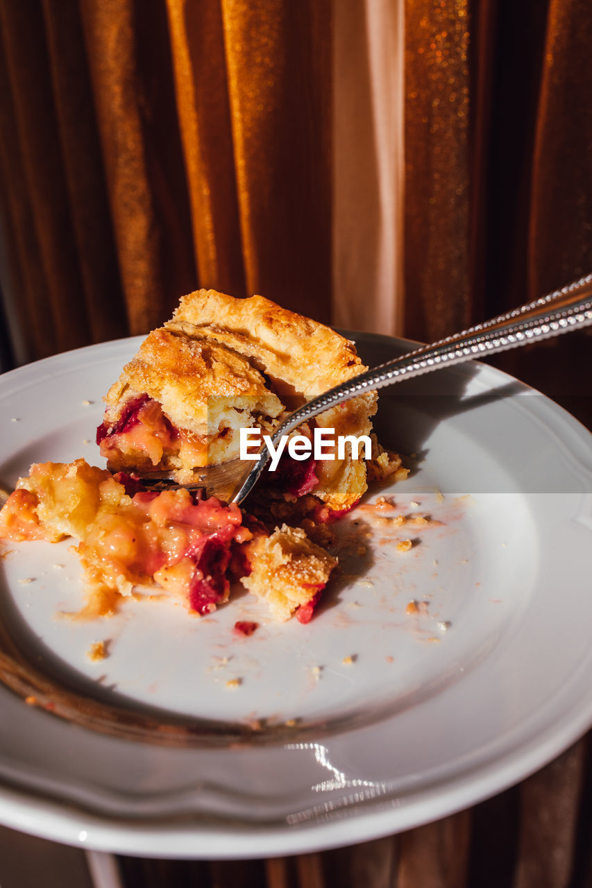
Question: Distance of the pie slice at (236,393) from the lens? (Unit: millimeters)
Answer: I'd say 394 millimetres.

